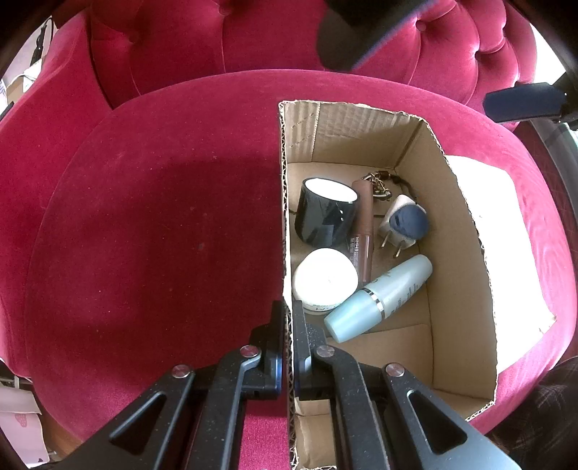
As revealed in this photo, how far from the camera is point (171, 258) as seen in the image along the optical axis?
15.6 cm

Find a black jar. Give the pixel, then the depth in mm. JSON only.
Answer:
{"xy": [325, 213], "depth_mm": 126}

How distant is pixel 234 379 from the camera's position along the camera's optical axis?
0.200 ft

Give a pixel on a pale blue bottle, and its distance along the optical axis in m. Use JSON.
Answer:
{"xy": [379, 298], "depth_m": 0.125}

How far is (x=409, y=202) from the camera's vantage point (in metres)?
0.141

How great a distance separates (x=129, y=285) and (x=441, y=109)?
494 millimetres

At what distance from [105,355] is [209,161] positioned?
0.657ft

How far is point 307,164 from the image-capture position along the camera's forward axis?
184 millimetres

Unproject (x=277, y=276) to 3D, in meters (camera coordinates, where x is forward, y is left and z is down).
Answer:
(0.153, 0.004, 0.017)

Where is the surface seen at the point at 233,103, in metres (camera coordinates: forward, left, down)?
(0.231, 0.064, -0.184)

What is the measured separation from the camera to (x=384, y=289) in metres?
0.127

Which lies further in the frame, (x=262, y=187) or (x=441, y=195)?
(x=262, y=187)

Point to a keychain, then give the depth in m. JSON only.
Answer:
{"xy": [379, 182], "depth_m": 0.168}

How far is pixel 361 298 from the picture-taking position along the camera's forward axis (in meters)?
0.126

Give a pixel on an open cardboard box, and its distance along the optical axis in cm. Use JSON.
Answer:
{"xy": [459, 231], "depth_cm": 11.0}

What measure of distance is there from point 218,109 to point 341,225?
21.9 cm

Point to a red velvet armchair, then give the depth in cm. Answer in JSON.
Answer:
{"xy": [162, 224], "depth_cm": 16.7}

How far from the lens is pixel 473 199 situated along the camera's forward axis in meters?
0.181

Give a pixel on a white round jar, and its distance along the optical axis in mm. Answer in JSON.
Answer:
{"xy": [325, 280], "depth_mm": 119}

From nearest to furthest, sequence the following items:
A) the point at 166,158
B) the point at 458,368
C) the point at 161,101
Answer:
1. the point at 458,368
2. the point at 166,158
3. the point at 161,101

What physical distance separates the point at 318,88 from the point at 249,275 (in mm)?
270

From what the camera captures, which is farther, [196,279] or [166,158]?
[166,158]

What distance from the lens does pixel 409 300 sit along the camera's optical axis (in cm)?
14.5
